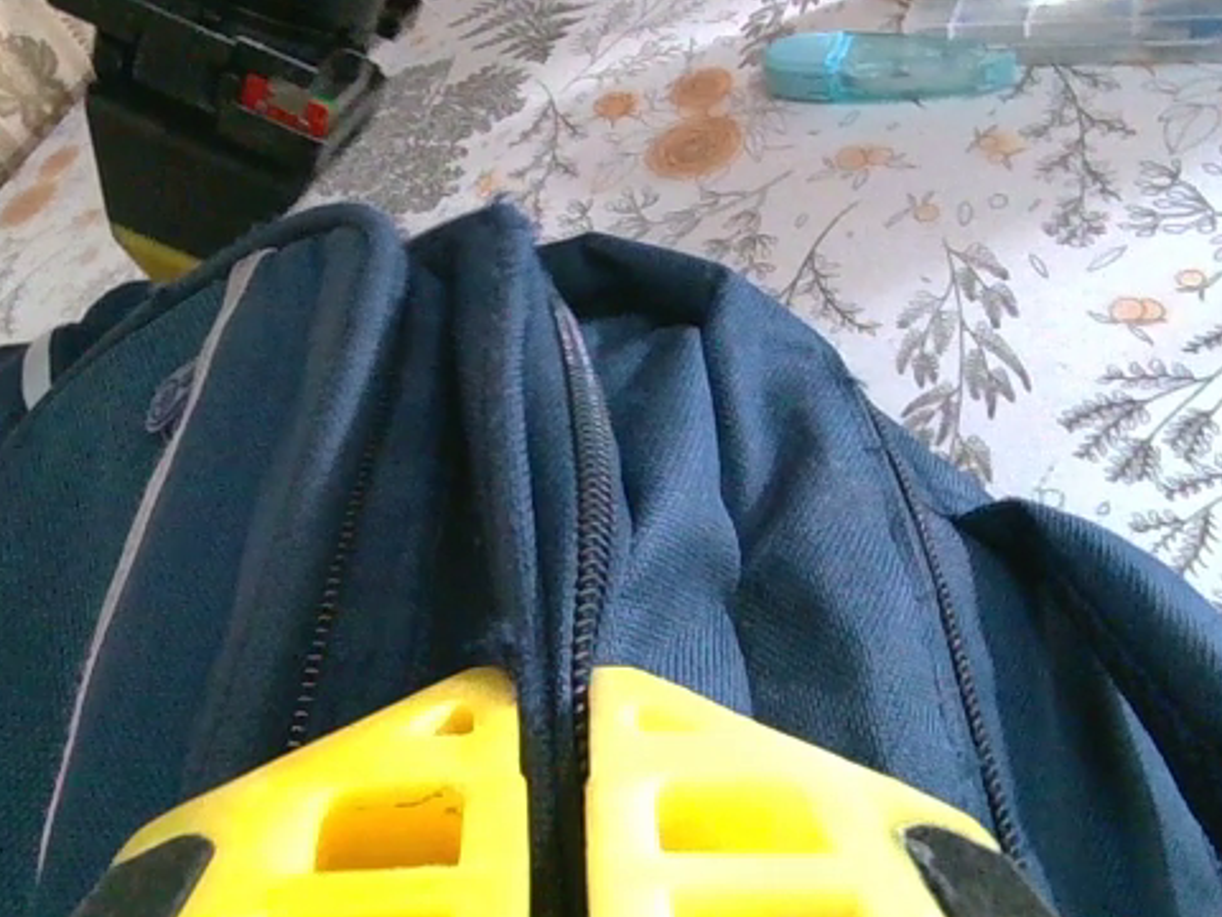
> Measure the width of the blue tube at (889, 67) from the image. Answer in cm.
2.6
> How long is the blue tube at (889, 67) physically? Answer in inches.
3.7
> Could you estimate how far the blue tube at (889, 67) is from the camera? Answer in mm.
374
